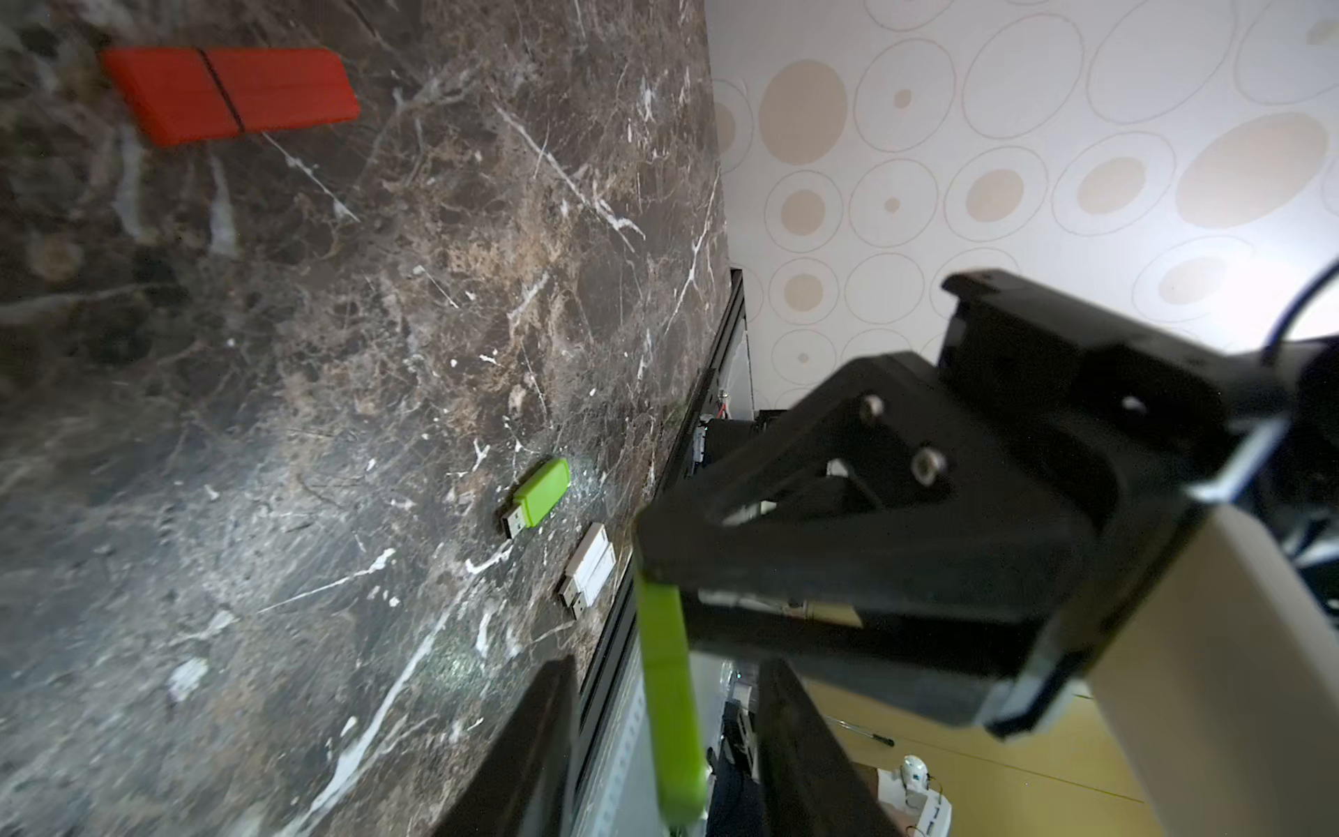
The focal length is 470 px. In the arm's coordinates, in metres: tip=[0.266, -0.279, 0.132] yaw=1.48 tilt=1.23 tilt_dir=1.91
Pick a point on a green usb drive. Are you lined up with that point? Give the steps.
Green usb drive: at (677, 724)
Going straight down, the gripper lands at: (281, 591)
Error right in the image ~ -0.015 m (measured in the arm's xy plane; from this camera angle, the point appears right of the landing spot)
Error up in the image ~ 0.005 m (measured in the arm's xy plane; from this camera angle, the point appears below the landing spot)
Image right, in the arm's axes = (cos(yaw), sin(yaw)) = (cos(1.48), sin(1.48)) = (0.091, 0.996)
Image up, in the arm's axes = (-sin(yaw), cos(yaw)) = (-0.996, 0.091)
Move = error right * image right + error up * image up = -0.015 * (0.091, 0.996) + 0.005 * (-0.996, 0.091) = (-0.006, -0.014) m
New position = tip + move = (0.266, -0.279) + (-0.006, -0.014) = (0.260, -0.293) m
Distance to move = sqrt((-0.006)**2 + (-0.014)**2) = 0.015 m
Lined up (within 0.02 m)? 0.015 < 0.02, so yes
